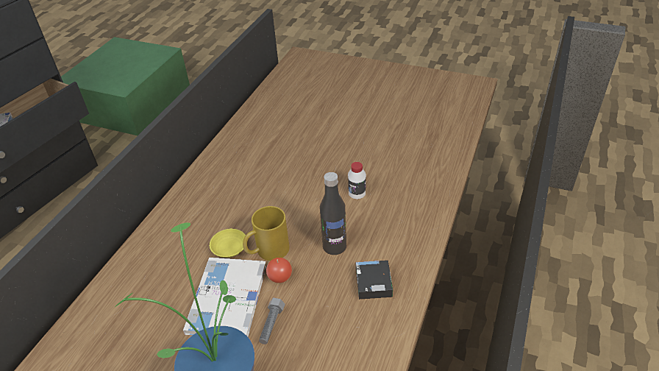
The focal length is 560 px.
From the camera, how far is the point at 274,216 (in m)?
1.38

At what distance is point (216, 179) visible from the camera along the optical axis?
1.61 meters

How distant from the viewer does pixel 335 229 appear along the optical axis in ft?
4.34

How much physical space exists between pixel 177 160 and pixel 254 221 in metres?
0.50

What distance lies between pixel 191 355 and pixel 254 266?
33.2 centimetres

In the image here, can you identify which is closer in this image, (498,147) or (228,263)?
(228,263)

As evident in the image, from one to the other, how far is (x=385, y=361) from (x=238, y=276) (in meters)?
0.40

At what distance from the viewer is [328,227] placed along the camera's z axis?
4.328 feet

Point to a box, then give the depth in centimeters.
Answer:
(373, 280), 128.6 centimeters

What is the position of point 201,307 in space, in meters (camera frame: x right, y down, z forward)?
(-0.286, 0.273, 1.264)

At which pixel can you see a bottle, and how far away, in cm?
(332, 217), 129.5 cm

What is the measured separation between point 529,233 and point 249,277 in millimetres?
632

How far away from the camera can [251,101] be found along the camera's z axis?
189.5 cm

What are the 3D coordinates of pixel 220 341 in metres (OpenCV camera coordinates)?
(-0.206, 0.295, 1.064)

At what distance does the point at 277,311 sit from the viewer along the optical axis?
1245 millimetres

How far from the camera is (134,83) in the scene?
271.9 centimetres

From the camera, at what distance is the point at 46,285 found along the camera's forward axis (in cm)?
132.6

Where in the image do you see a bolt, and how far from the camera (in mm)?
[270, 322], 1221 mm

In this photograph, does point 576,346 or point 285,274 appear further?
point 576,346

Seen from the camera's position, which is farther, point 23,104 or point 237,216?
point 23,104
